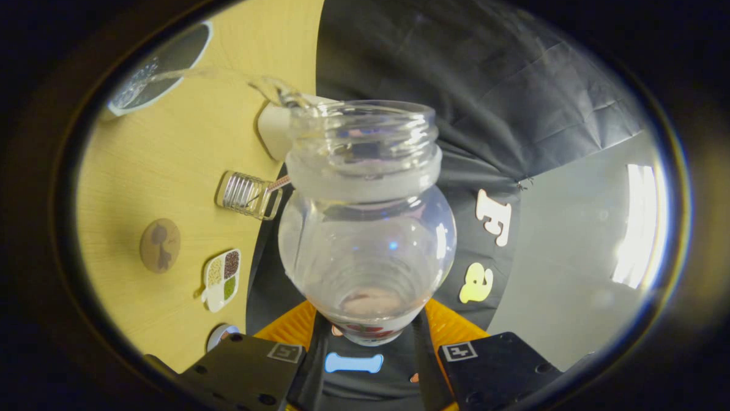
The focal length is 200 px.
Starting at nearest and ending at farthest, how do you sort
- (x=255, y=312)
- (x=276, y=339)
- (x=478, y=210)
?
1. (x=276, y=339)
2. (x=255, y=312)
3. (x=478, y=210)

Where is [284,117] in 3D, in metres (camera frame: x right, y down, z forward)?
(-0.166, -0.208, 0.350)

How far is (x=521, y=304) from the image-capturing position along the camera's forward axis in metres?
0.97

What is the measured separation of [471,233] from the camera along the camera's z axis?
93.6 centimetres

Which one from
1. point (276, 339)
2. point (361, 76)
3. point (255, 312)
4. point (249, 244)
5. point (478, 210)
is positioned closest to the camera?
point (276, 339)

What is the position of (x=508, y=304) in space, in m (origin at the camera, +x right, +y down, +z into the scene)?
(0.992, 0.769, 0.961)

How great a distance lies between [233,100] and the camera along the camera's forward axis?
0.24 meters

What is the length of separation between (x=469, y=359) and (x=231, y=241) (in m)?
0.51

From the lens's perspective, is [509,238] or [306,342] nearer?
[306,342]

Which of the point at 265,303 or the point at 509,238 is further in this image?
the point at 509,238

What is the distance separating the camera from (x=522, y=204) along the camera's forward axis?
1150 mm

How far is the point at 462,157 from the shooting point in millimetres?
1054

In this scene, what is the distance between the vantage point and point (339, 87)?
29.16 inches

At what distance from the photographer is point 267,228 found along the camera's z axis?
71.7cm

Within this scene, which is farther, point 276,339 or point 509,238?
point 509,238

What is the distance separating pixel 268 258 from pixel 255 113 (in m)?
0.59

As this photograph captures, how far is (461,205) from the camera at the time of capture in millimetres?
961

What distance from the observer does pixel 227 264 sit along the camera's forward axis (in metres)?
0.36

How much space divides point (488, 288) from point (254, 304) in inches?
46.78

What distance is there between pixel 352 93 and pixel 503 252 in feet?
4.26

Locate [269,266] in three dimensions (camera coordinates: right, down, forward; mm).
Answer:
(-372, 262, 677)

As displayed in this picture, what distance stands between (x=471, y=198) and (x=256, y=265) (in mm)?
1108

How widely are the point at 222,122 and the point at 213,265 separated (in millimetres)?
311
